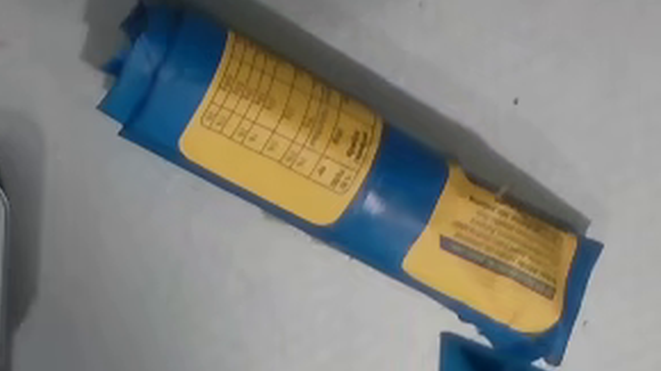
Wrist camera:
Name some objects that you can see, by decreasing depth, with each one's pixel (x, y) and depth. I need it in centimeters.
1. yellow object: [479, 249]; 37.5 cm
2. yellow object: [265, 126]; 35.9 cm
3. blue cylindrical battery pack: [188, 87]; 35.5 cm

